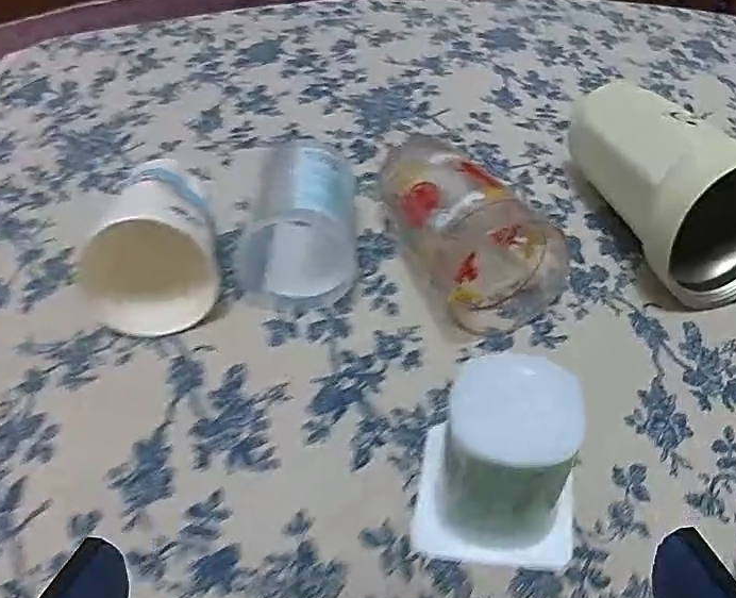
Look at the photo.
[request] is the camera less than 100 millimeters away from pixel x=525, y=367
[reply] Nope
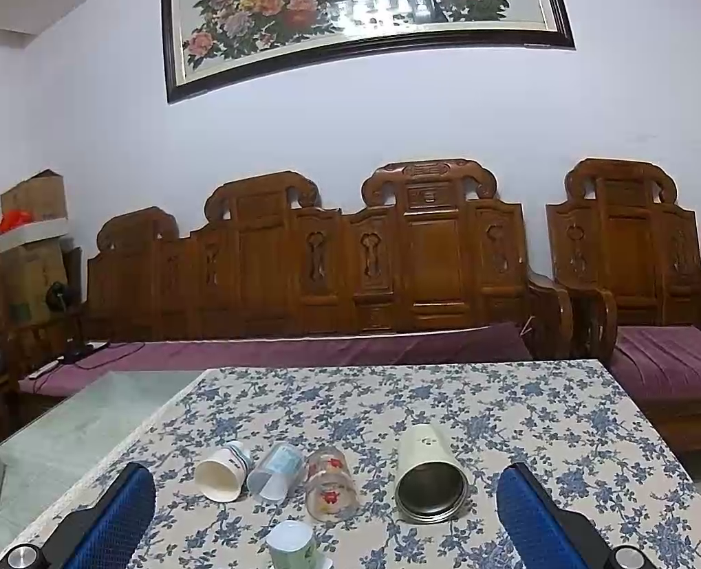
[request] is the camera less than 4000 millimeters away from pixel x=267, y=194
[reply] Yep
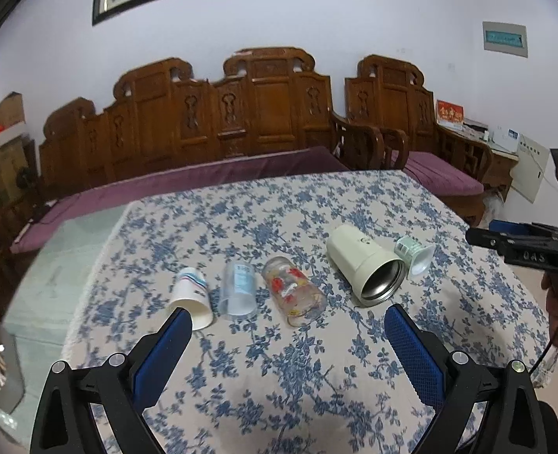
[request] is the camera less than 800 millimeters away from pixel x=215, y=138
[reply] Nope
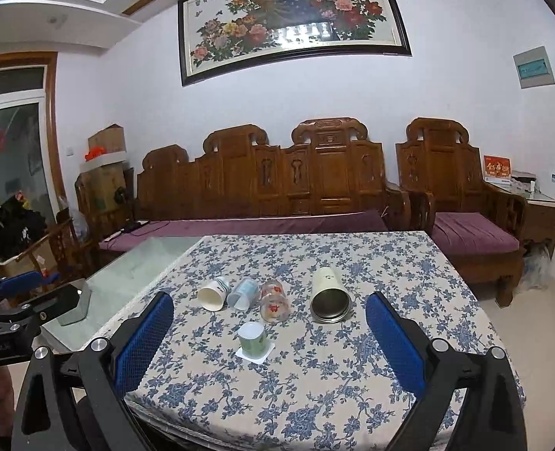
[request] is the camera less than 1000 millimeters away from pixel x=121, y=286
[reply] Yep
